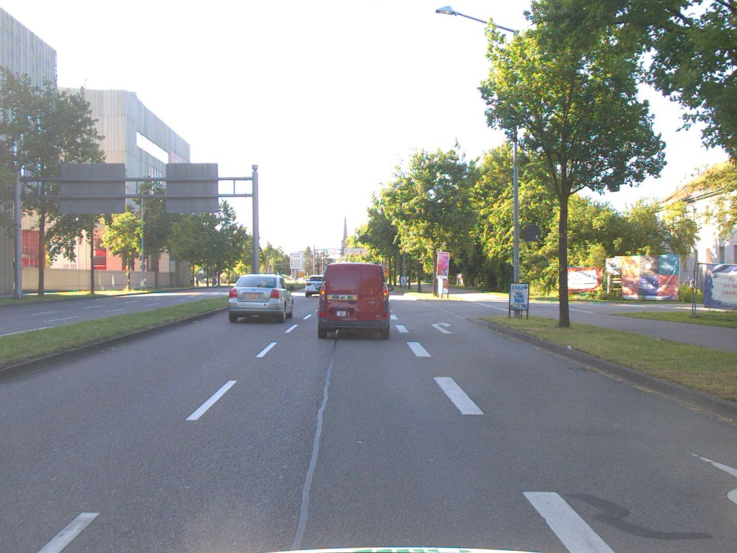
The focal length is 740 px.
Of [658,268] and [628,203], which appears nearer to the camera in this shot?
[658,268]

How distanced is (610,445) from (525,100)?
43.7 feet

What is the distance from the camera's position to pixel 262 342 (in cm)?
1689

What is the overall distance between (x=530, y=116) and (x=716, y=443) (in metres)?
13.1

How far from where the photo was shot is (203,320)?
24.2m

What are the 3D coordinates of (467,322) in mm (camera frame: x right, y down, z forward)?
(3339, 1495, 25105)

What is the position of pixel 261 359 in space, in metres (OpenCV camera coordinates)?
(-1.93, 1.43, 13.40)

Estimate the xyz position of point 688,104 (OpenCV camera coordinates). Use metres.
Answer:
(5.02, -2.57, 11.63)

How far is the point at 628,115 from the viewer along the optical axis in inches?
757

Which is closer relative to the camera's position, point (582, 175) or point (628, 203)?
point (582, 175)

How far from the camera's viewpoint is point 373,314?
673 inches

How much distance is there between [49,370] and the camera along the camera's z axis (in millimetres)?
11620

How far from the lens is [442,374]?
11.7 m

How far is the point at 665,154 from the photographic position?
63.5 feet

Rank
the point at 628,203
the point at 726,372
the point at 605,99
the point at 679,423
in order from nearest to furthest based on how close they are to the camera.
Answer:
the point at 679,423 → the point at 726,372 → the point at 605,99 → the point at 628,203

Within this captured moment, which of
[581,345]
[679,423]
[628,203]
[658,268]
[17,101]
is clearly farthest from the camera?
[628,203]

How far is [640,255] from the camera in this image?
44495mm

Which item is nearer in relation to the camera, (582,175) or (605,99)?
(605,99)

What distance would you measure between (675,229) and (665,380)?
43.3 metres

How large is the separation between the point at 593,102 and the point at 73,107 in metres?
41.4

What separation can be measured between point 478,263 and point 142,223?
3127 centimetres

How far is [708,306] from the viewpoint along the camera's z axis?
2631cm

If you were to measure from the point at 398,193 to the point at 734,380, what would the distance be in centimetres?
4013
